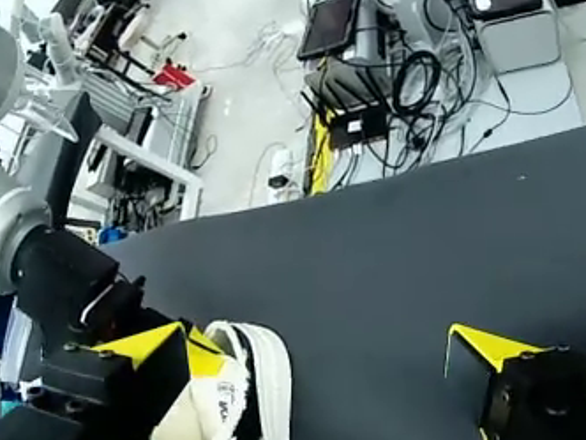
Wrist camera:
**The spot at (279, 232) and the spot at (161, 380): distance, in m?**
0.270 m.

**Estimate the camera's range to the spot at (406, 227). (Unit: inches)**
11.0 in.

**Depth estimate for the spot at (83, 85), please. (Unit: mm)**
1688 mm.

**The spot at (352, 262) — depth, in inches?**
11.9 in.

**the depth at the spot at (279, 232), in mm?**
361 mm.

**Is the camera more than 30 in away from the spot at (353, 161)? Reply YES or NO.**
YES.

